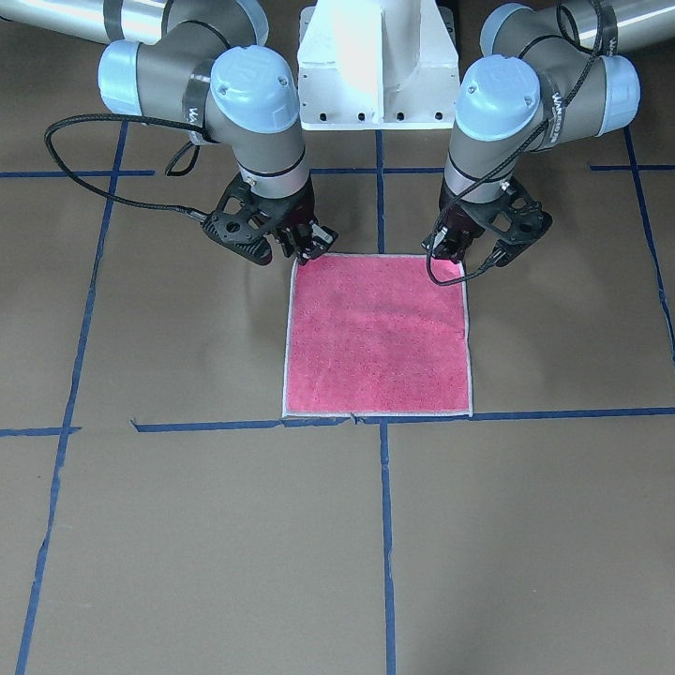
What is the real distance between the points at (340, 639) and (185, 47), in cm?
64.4
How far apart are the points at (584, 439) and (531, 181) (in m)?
0.41
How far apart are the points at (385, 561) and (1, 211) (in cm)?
73.5
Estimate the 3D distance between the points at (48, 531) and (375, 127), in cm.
71.5
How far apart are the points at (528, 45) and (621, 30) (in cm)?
12.6
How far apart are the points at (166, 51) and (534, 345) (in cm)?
55.3
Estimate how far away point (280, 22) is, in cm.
112.0
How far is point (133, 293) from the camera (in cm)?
88.7
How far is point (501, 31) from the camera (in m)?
0.74
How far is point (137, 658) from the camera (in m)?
0.71
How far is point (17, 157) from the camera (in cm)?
97.2
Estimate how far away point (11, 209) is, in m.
0.94
